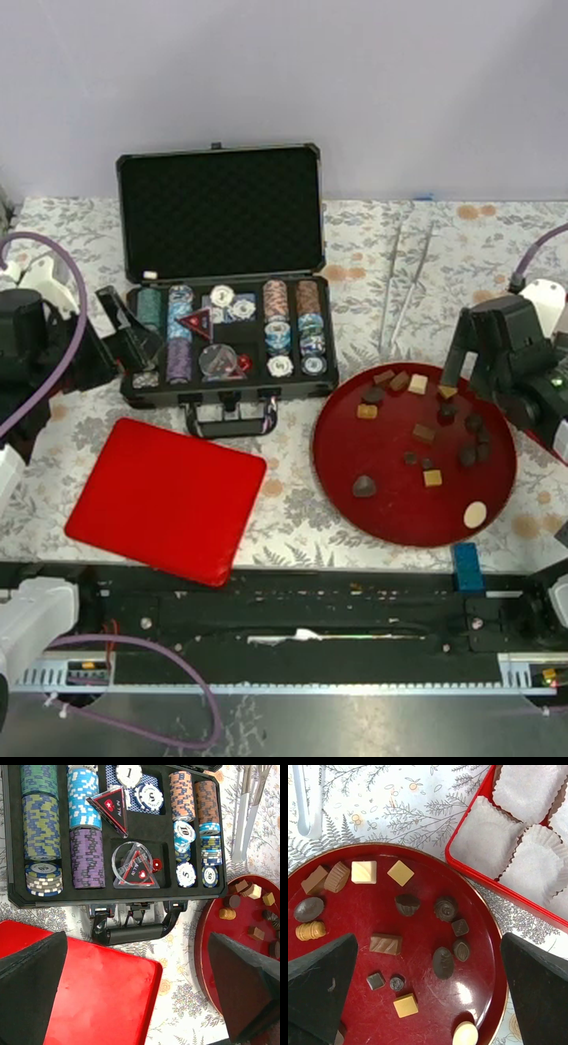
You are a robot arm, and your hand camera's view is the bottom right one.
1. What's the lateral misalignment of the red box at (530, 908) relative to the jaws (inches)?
right 4.0 inches
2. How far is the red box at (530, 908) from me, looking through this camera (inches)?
10.0 inches
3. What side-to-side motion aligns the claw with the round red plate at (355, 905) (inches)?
left 3.5 inches
